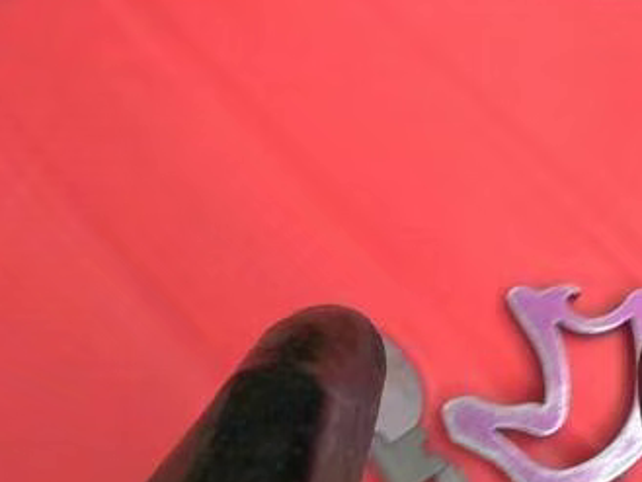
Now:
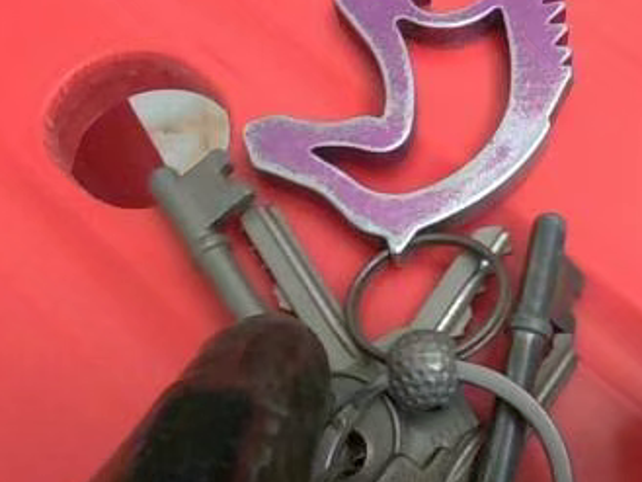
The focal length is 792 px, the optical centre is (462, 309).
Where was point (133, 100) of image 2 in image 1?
hidden
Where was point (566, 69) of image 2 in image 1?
out of view
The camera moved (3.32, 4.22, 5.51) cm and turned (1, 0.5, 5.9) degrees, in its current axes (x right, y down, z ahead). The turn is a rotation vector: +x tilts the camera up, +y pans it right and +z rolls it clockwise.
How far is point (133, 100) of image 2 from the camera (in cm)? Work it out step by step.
In image 1: hidden, so can't triangulate
Depth by eye: about 13.8 cm
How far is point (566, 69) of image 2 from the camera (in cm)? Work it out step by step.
In image 1: out of view, so can't triangulate
Depth by eye: about 13.0 cm
